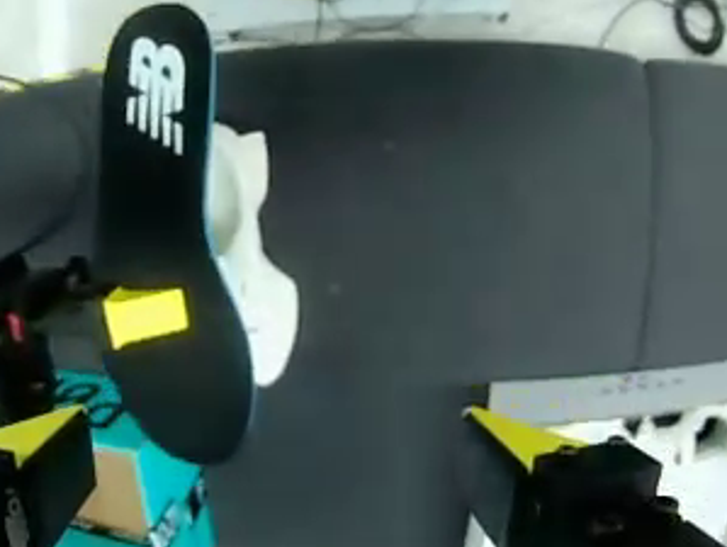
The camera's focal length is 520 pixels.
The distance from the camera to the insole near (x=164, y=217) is 24.1 cm.
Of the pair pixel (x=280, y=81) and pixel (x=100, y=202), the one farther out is pixel (x=280, y=81).
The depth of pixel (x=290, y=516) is 65.3 cm.
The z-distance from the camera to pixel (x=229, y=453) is 28.3 cm.
